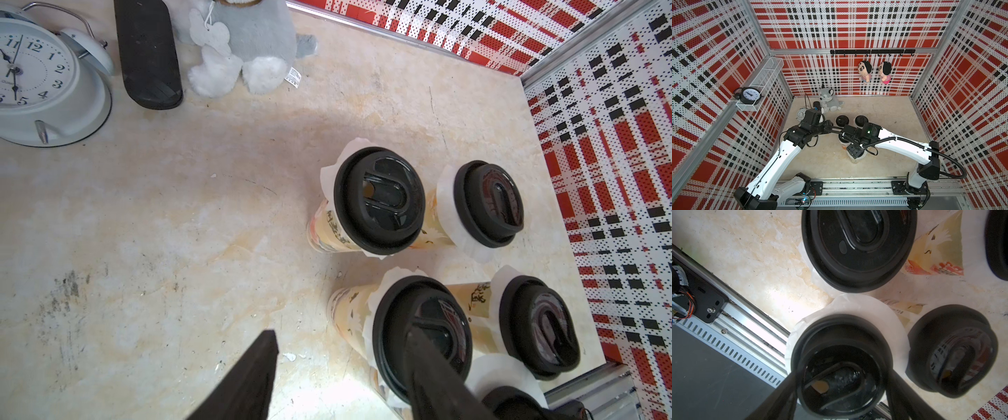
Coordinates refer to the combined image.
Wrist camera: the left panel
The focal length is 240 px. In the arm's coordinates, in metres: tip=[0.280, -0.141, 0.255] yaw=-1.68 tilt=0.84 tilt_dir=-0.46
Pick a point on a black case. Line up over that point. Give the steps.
Black case: pixel (149, 54)
Going straight down, the gripper lands at: (272, 304)
Gap right in the image ≈ -0.180 m
Gap up in the image ≈ 0.284 m
Image right, in the arm's axes = (cos(yaw), sin(yaw)) = (cos(-1.68), sin(-1.68)) = (-0.109, -0.994)
Image up, in the arm's axes = (-sin(yaw), cos(yaw)) = (0.994, -0.109)
Move = gap right × image right + gap up × image up = -0.180 × (-0.109, -0.994) + 0.284 × (0.994, -0.109) = (0.302, 0.148) m
Target = tip + move = (0.280, -0.141) + (0.302, 0.148) = (0.582, 0.007) m
Distance to move = √(0.302² + 0.148²) = 0.336 m
Lined up before the move (within 0.02 m)? 0.336 ≥ 0.02, so no
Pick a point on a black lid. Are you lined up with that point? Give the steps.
Black lid: pixel (379, 200)
Going straight down, the gripper lands at: (272, 304)
Gap right in the image ≈ 0.058 m
Gap up in the image ≈ 0.083 m
Image right, in the arm's axes = (cos(yaw), sin(yaw)) = (cos(-1.68), sin(-1.68)) = (-0.109, -0.994)
Image up, in the arm's axes = (-sin(yaw), cos(yaw)) = (0.994, -0.109)
Move = gap right × image right + gap up × image up = 0.058 × (-0.109, -0.994) + 0.083 × (0.994, -0.109) = (0.076, -0.067) m
Target = tip + move = (0.280, -0.141) + (0.076, -0.067) = (0.356, -0.208) m
Distance to move = √(0.076² + (-0.067)²) = 0.101 m
Lined up (within 0.02 m)? 0.101 ≥ 0.02, so no
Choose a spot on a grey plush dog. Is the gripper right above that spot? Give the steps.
Grey plush dog: pixel (251, 37)
Going straight down, the gripper lands at: (272, 304)
Gap right in the image ≈ -0.062 m
Gap up in the image ≈ 0.297 m
Image right, in the arm's axes = (cos(yaw), sin(yaw)) = (cos(-1.68), sin(-1.68)) = (-0.109, -0.994)
Image up, in the arm's axes = (-sin(yaw), cos(yaw)) = (0.994, -0.109)
Move = gap right × image right + gap up × image up = -0.062 × (-0.109, -0.994) + 0.297 × (0.994, -0.109) = (0.302, 0.029) m
Target = tip + move = (0.280, -0.141) + (0.302, 0.029) = (0.582, -0.112) m
Distance to move = √(0.302² + 0.029²) = 0.303 m
Lined up (within 0.02 m)? 0.303 ≥ 0.02, so no
